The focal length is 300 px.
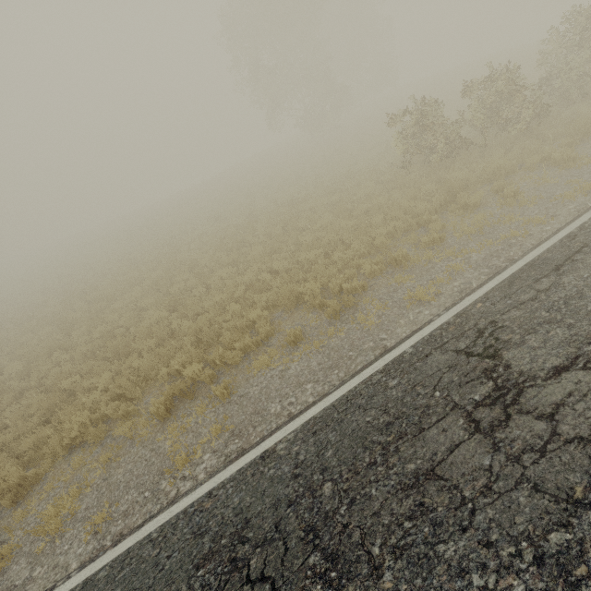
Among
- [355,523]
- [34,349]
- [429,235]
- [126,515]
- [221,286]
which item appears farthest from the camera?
[34,349]

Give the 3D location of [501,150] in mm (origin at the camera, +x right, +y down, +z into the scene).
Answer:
(7634, -5345, 10930)

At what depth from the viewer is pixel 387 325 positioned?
20.5 feet

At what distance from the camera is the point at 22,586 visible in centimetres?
463

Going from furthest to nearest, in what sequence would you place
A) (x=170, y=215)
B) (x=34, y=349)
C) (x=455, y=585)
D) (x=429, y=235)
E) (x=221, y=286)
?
(x=170, y=215) > (x=34, y=349) > (x=221, y=286) > (x=429, y=235) > (x=455, y=585)

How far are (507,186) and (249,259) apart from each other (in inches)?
348

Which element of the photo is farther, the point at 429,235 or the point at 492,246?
the point at 429,235

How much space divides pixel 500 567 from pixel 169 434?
5.60 meters

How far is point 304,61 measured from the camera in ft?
98.7

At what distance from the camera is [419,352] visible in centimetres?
517

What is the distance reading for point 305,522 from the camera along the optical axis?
12.1 feet

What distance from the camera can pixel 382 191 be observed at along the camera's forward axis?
12812mm

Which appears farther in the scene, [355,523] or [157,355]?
[157,355]

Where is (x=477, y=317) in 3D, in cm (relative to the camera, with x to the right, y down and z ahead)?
(327, 39, 530)

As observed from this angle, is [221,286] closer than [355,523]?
No

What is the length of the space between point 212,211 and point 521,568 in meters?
22.2

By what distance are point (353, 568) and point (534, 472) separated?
222 centimetres

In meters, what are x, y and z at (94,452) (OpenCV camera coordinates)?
(-4.40, 3.45, 6.48)

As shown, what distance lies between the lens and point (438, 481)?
3496mm

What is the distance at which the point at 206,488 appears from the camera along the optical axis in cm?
463

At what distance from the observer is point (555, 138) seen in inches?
421

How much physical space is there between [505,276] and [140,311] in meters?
12.9
